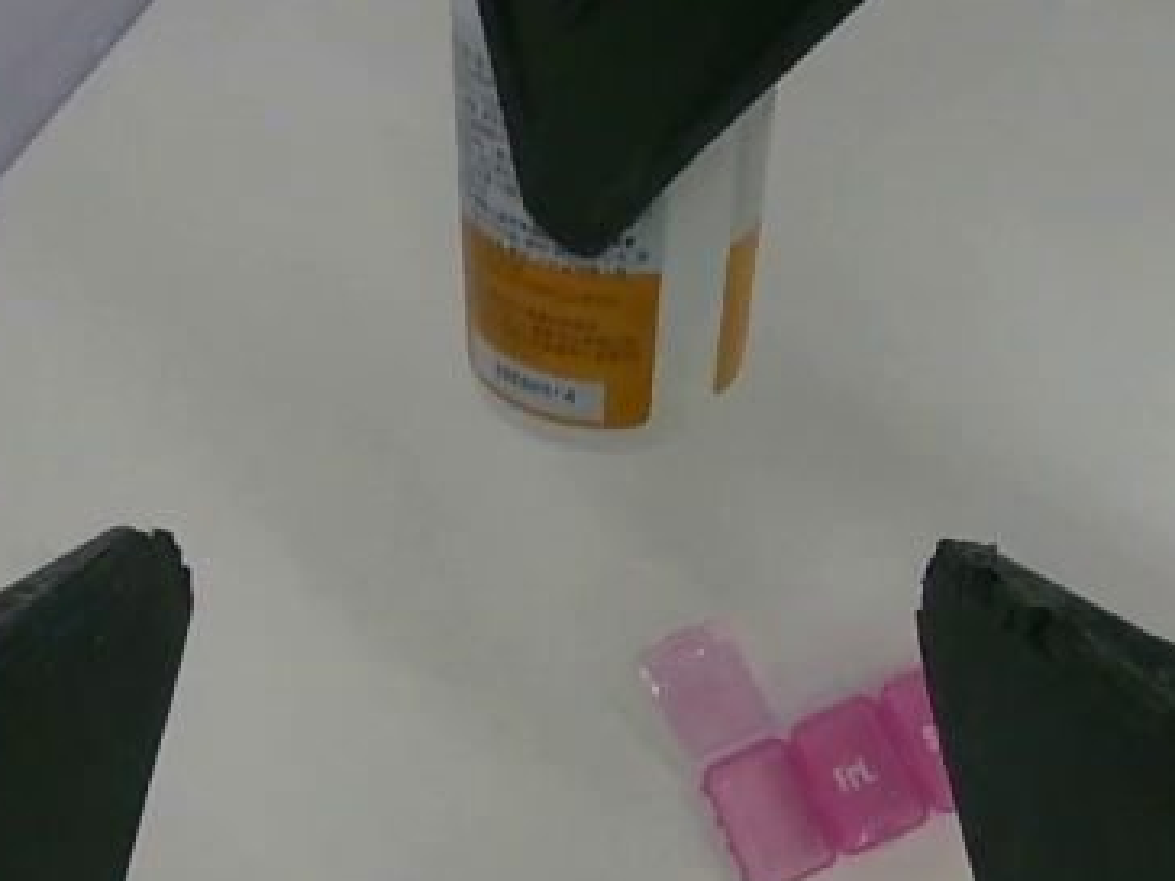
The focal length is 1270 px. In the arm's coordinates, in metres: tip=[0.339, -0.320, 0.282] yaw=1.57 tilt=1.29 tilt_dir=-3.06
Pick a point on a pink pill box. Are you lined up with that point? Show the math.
Pink pill box: at (857, 776)
Where the gripper would land if lowered straight down: (805, 788)
Offset right in the image ≈ 0.014 m
Offset up in the image ≈ 0.003 m
Image right, in the arm's axes = (cos(yaw), sin(yaw)) = (cos(1.57), sin(1.57)) = (0.001, 1.000)
Image up, in the arm's axes = (-sin(yaw), cos(yaw)) = (-1.000, 0.001)
Move = offset right × image right + offset up × image up = 0.014 × (0.001, 1.000) + 0.003 × (-1.000, 0.001) = (-0.003, 0.014) m
New position = tip + move = (0.339, -0.320) + (-0.003, 0.014) = (0.336, -0.306) m
Distance to move = √((-0.003)² + 0.014²) = 0.014 m
Lined up (within 0.02 m)? 0.014 < 0.02, so yes
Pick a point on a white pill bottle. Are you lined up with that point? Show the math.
White pill bottle: at (608, 346)
Where the gripper would land if lowered straight down: (805, 788)
Offset right in the image ≈ -0.003 m
Offset up in the image ≈ 0.047 m
Image right, in the arm's axes = (cos(yaw), sin(yaw)) = (cos(1.57), sin(1.57)) = (0.001, 1.000)
Image up, in the arm's axes = (-sin(yaw), cos(yaw)) = (-1.000, 0.001)
Move = offset right × image right + offset up × image up = -0.003 × (0.001, 1.000) + 0.047 × (-1.000, 0.001) = (-0.047, -0.003) m
New position = tip + move = (0.339, -0.320) + (-0.047, -0.003) = (0.292, -0.323) m
Distance to move = √((-0.047)² + (-0.003)²) = 0.047 m
Lined up (within 0.02 m)? 0.047 ≥ 0.02, so no
